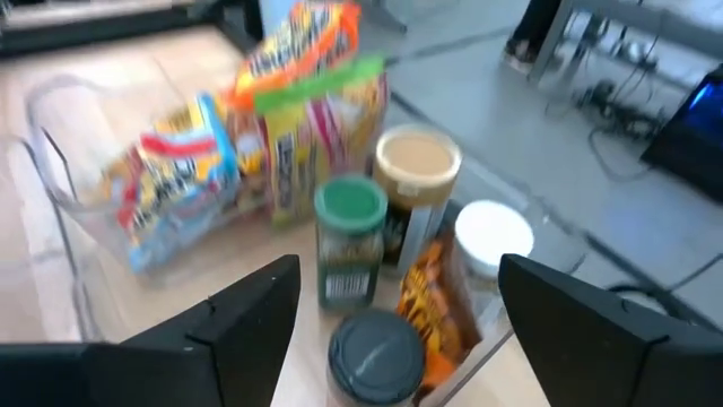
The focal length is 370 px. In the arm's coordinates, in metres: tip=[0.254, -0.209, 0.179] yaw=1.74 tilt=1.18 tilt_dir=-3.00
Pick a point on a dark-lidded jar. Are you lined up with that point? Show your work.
Dark-lidded jar: pixel (373, 356)
Where the gripper would land if it went straight down: (374, 370)
Error right in the picture ~ 0.000 m
Error up in the picture ~ 0.006 m
Picture right, in the arm's axes = (cos(yaw), sin(yaw)) = (cos(1.74), sin(1.74)) = (-0.168, 0.986)
Picture up, in the arm's axes = (-sin(yaw), cos(yaw)) = (-0.986, -0.168)
Move = error right * picture right + error up * picture up = 0.000 * (-0.168, 0.986) + 0.006 * (-0.986, -0.168) = (-0.006, -0.001) m
Target = tip + move = (0.254, -0.209) + (-0.006, -0.001) = (0.248, -0.210) m
Length of the move = sqrt((-0.006)**2 + (-0.001)**2) = 0.006 m
Lined up (within 0.02 m)? 0.006 < 0.02, so yes
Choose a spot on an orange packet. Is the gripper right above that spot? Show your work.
Orange packet: pixel (434, 297)
Where the gripper would land if it went straight down: (374, 370)
Error right in the picture ~ 0.032 m
Error up in the picture ~ 0.040 m
Picture right, in the arm's axes = (cos(yaw), sin(yaw)) = (cos(1.74), sin(1.74)) = (-0.168, 0.986)
Picture up, in the arm's axes = (-sin(yaw), cos(yaw)) = (-0.986, -0.168)
Move = error right * picture right + error up * picture up = 0.032 * (-0.168, 0.986) + 0.040 * (-0.986, -0.168) = (-0.045, 0.025) m
Target = tip + move = (0.254, -0.209) + (-0.045, 0.025) = (0.209, -0.184) m
Length of the move = sqrt((-0.045)**2 + 0.025**2) = 0.051 m
Lined up (within 0.02 m)? 0.051 >= 0.02, so no
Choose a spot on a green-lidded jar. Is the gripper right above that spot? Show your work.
Green-lidded jar: pixel (351, 239)
Where the gripper would land if it went straight down: (374, 370)
Error right in the picture ~ -0.012 m
Error up in the picture ~ 0.079 m
Picture right, in the arm's axes = (cos(yaw), sin(yaw)) = (cos(1.74), sin(1.74)) = (-0.168, 0.986)
Picture up, in the arm's axes = (-sin(yaw), cos(yaw)) = (-0.986, -0.168)
Move = error right * picture right + error up * picture up = -0.012 * (-0.168, 0.986) + 0.079 * (-0.986, -0.168) = (-0.076, -0.025) m
Target = tip + move = (0.254, -0.209) + (-0.076, -0.025) = (0.178, -0.234) m
Length of the move = sqrt((-0.076)**2 + (-0.025)**2) = 0.080 m
Lined up (within 0.02 m)? 0.080 >= 0.02, so no
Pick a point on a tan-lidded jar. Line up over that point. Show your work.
Tan-lidded jar: pixel (416, 171)
Where the gripper would land if it went straight down: (374, 370)
Error right in the picture ~ 0.028 m
Error up in the picture ~ 0.125 m
Picture right, in the arm's axes = (cos(yaw), sin(yaw)) = (cos(1.74), sin(1.74)) = (-0.168, 0.986)
Picture up, in the arm's axes = (-sin(yaw), cos(yaw)) = (-0.986, -0.168)
Move = error right * picture right + error up * picture up = 0.028 * (-0.168, 0.986) + 0.125 * (-0.986, -0.168) = (-0.128, 0.007) m
Target = tip + move = (0.254, -0.209) + (-0.128, 0.007) = (0.126, -0.202) m
Length of the move = sqrt((-0.128)**2 + 0.007**2) = 0.128 m
Already lined up (within 0.02 m)? 0.128 >= 0.02, so no
